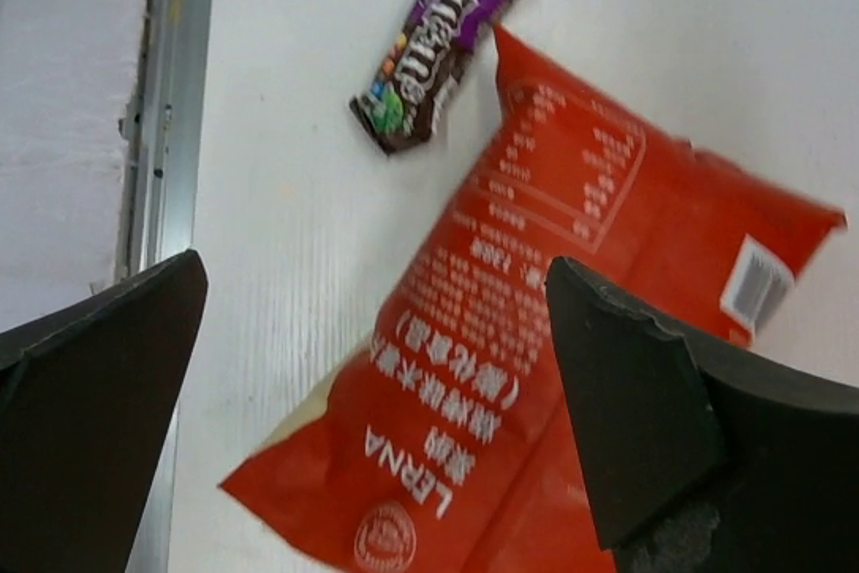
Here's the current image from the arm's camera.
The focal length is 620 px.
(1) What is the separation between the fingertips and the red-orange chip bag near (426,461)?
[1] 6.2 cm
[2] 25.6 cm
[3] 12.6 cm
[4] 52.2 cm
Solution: [3] 12.6 cm
